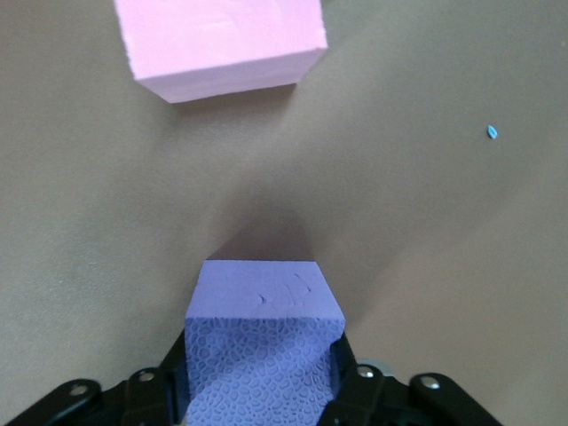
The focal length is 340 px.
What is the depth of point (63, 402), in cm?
9.9
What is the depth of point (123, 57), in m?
0.155
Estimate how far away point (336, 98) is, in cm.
17.0
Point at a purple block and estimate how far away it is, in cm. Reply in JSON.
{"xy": [264, 319], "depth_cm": 12.9}
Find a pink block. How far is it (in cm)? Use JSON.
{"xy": [192, 49], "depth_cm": 10.6}
